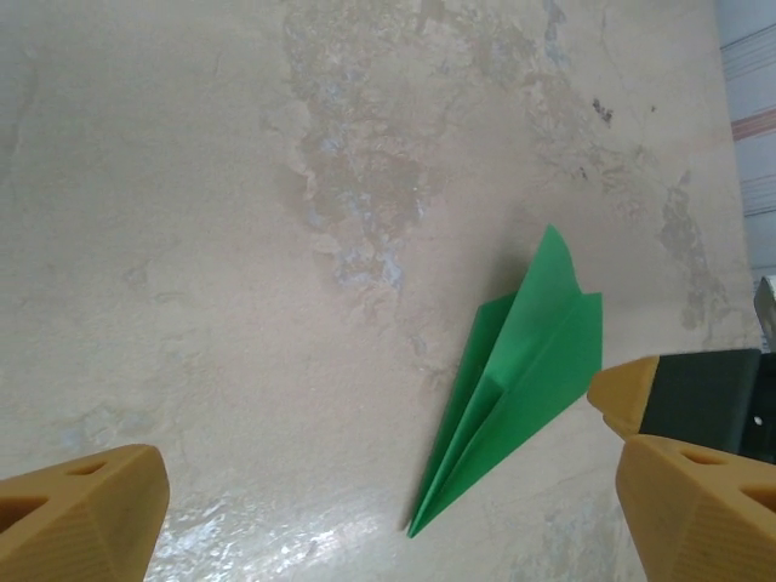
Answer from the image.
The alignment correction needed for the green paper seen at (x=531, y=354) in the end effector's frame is 9 centimeters right and 10 centimeters down.
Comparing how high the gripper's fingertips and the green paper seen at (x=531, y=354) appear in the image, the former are lower.
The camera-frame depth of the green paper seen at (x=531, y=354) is 31 centimeters.
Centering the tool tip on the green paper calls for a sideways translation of 9 centimeters right.
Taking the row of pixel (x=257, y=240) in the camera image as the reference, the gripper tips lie below it.
